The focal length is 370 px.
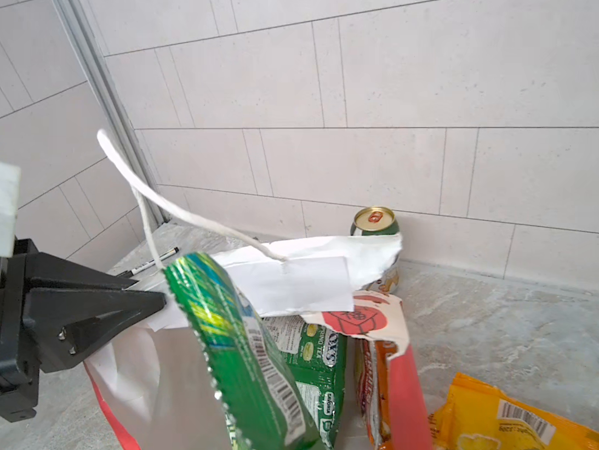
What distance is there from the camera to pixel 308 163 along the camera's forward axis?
2.086ft

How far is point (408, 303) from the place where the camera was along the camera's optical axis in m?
0.531

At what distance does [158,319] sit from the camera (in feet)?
0.851

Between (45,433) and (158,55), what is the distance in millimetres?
589

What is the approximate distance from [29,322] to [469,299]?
509mm

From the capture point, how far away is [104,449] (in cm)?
42.0

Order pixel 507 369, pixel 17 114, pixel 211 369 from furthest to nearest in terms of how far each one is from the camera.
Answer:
pixel 17 114, pixel 507 369, pixel 211 369

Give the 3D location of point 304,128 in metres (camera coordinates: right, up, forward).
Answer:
(0.005, 0.135, 0.605)

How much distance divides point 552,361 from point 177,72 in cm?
68.6

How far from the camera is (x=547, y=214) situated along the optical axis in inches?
19.51

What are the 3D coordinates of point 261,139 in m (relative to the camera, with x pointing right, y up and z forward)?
(-0.070, 0.132, 0.658)

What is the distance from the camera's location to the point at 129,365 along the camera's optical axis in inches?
9.81

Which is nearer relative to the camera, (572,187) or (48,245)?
(572,187)

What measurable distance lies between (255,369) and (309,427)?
2.7 cm

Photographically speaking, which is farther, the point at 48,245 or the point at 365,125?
the point at 48,245

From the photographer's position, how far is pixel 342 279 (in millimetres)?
193

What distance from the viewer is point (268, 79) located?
1.942 feet

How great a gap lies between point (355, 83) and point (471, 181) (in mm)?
198

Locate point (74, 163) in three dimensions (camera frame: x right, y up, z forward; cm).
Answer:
(-45.5, 11.2, 73.5)

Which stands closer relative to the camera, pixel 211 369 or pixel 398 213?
pixel 211 369

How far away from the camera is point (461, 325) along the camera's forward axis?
48.6 cm

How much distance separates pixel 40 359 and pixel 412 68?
0.479m

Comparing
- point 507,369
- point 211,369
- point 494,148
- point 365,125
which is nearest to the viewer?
point 211,369
